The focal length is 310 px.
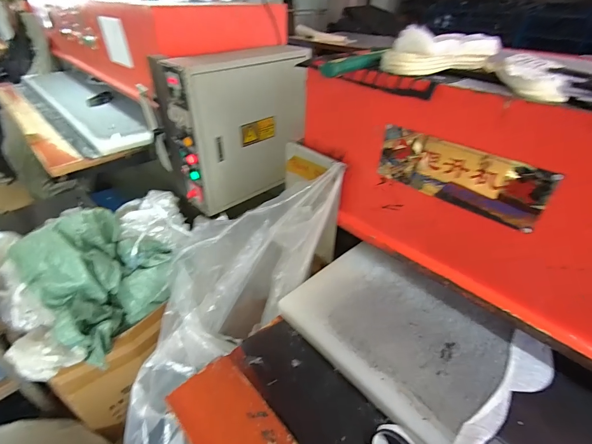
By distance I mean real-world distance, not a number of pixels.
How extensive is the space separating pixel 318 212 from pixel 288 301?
0.197 meters

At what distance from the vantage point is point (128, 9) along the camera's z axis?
1.041 meters

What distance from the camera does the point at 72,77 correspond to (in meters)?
2.037

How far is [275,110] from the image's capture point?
1.120m

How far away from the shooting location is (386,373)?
1.704 feet

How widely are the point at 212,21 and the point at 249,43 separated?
0.141 m

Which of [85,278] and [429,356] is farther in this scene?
[85,278]

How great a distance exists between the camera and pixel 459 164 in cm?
50.8

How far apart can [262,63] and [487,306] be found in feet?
3.036

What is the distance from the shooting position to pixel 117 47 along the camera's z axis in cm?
131.7

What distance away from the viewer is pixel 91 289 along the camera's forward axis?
3.383 ft

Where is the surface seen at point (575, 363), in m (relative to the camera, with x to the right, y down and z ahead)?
(0.446, 0.225, 0.495)

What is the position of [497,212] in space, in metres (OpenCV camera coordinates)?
(0.326, -0.015, 0.502)

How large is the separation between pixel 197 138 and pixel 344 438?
854 millimetres

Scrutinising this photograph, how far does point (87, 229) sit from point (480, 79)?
46.05 inches

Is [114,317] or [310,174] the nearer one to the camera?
[310,174]

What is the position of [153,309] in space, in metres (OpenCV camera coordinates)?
(-0.527, 0.323, 1.148)

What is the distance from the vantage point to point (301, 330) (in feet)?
1.968

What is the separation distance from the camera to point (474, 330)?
1.885ft

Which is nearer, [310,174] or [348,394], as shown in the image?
[348,394]

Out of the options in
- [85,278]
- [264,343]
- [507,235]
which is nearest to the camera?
[507,235]

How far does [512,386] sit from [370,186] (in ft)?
1.380

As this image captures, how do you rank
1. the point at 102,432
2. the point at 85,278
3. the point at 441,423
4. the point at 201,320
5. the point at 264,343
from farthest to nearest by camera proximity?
the point at 102,432 > the point at 85,278 > the point at 201,320 > the point at 264,343 > the point at 441,423
